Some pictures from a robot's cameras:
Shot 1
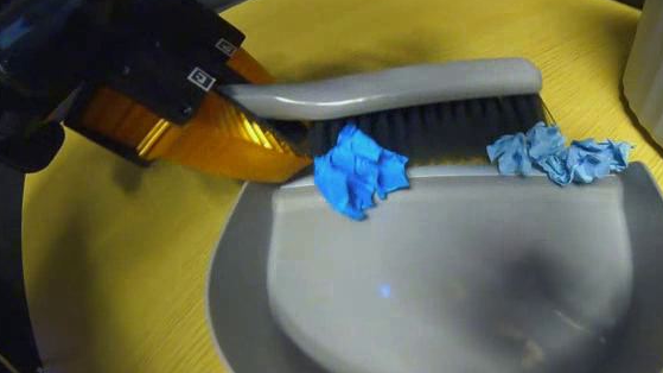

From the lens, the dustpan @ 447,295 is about 15.2 centimetres away.
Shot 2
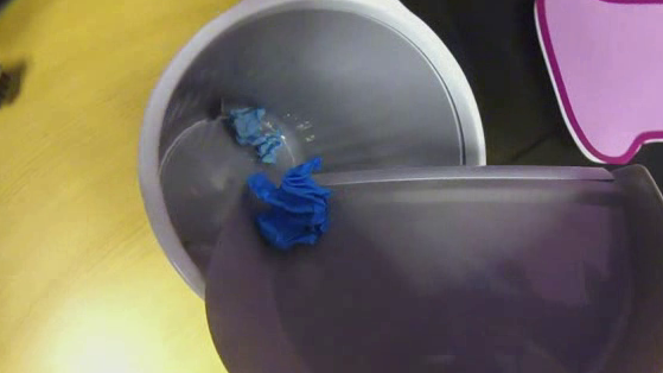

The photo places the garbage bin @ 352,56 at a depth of 27.6 centimetres.
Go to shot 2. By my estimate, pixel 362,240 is 18.9 centimetres from the camera.
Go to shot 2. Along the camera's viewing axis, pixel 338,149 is 36.1 centimetres out.
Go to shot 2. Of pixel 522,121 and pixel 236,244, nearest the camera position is pixel 236,244.
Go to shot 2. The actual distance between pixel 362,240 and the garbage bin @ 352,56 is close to 16.8 centimetres.
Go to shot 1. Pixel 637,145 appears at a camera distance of 17.9 centimetres.
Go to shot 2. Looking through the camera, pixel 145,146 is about 15.0 centimetres away.
